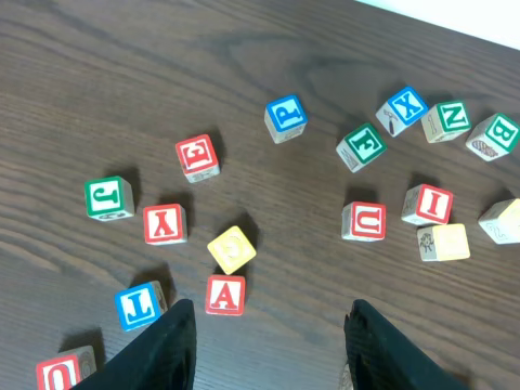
Determine if the end effector, advanced 10 cm along its pointing direction, would still be short of the yellow cube at x=231, y=248.

yep

Is 40 cm more than the distance from the fingertips to the blue-lettered cube at x=284, y=114?

yep

Does the yellow cube at x=231, y=248 sit on the left-hand side of the gripper in this picture?

yep

